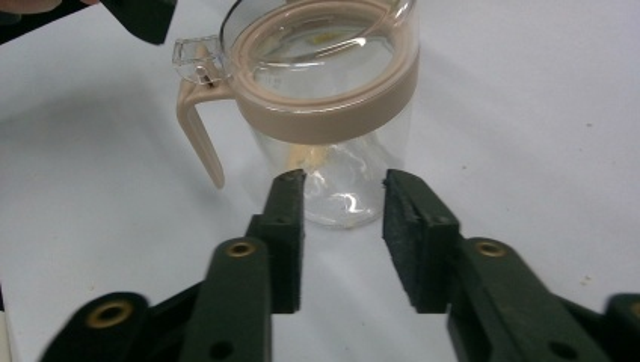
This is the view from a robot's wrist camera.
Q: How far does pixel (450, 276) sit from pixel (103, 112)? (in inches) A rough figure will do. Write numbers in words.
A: twelve inches
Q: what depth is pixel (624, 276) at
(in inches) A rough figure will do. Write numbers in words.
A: six inches
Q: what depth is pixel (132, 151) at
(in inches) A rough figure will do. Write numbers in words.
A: ten inches
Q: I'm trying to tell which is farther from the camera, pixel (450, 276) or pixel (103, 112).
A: pixel (103, 112)
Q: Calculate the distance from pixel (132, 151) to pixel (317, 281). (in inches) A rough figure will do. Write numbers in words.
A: seven inches
